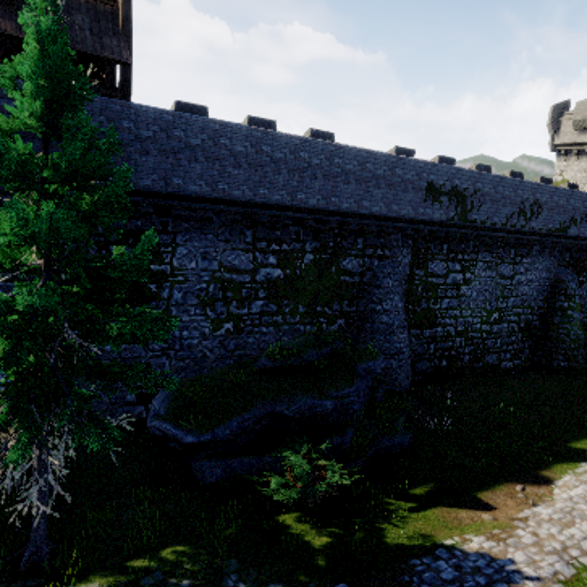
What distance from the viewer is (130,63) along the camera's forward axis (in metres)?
16.8

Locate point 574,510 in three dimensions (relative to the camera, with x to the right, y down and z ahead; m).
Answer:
(7.96, 6.14, 13.36)

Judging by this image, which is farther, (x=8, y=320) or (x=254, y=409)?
(x=254, y=409)

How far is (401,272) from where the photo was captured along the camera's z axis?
23413mm

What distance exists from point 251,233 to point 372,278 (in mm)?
5915

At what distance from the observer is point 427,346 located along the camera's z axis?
25011 mm

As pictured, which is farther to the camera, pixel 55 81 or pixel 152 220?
pixel 152 220

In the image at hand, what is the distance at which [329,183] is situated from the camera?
20378 millimetres

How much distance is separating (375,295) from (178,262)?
27.5 ft

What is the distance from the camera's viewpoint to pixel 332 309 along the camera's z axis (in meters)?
22.1

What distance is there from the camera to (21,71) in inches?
365

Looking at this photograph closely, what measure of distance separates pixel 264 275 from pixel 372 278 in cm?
507

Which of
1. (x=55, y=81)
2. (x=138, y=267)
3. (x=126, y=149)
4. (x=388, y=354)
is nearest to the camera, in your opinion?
(x=55, y=81)

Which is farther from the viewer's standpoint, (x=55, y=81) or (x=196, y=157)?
(x=196, y=157)

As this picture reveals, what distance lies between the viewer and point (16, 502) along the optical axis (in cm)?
1358

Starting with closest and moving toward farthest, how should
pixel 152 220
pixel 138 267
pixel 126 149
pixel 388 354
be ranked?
pixel 138 267
pixel 126 149
pixel 152 220
pixel 388 354

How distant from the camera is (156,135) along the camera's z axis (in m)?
17.4

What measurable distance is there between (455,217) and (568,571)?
16.2m

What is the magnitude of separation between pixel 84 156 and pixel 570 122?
35.8 metres

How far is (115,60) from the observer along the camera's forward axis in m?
16.6

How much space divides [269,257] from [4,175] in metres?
11.7

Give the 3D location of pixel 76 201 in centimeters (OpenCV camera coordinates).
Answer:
(-372, -160, 994)

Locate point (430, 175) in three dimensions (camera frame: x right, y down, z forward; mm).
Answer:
(6179, -5225, 22519)
